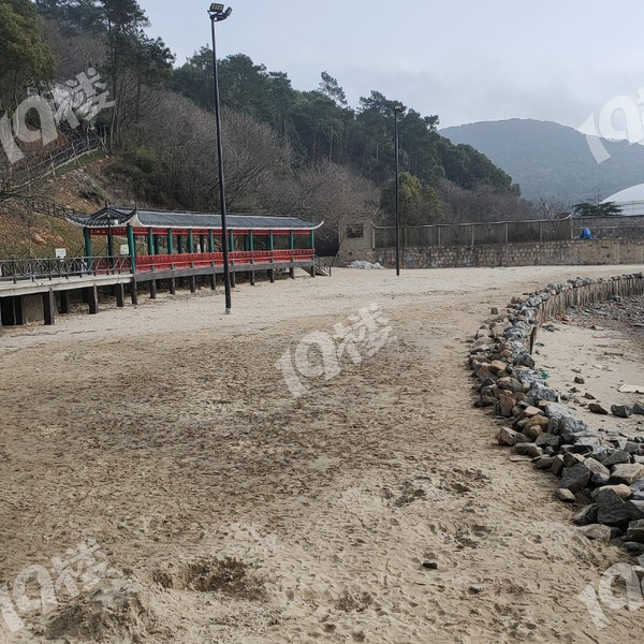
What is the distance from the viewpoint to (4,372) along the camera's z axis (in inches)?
434

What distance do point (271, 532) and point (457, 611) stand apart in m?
1.54

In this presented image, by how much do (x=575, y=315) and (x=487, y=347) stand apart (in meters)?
13.0

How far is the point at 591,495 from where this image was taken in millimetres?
5062

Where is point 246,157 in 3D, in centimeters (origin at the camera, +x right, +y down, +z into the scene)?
(-482, -1051, 4471)

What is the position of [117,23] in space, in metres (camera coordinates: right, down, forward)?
(-13.30, -19.44, 46.33)

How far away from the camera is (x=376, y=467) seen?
240 inches

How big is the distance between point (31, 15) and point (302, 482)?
42.2 meters

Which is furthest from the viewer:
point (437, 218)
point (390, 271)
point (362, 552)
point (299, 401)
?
point (437, 218)

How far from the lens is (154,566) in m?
4.23

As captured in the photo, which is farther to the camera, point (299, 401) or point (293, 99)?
point (293, 99)

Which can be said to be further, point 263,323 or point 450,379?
point 263,323

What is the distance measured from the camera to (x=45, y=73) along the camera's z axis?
36.0 metres

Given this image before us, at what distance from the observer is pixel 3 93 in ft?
121

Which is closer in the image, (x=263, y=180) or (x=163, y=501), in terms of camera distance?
(x=163, y=501)

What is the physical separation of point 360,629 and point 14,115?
125ft

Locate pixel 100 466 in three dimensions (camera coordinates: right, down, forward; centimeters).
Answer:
(-204, 133, 631)

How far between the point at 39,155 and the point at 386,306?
23784 millimetres

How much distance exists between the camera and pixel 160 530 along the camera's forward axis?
189 inches

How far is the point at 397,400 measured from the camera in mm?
8541

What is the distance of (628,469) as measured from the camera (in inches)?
210

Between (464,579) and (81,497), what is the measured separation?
317 cm

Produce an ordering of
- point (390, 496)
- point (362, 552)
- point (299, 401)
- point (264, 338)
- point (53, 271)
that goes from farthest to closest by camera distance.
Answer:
point (53, 271)
point (264, 338)
point (299, 401)
point (390, 496)
point (362, 552)
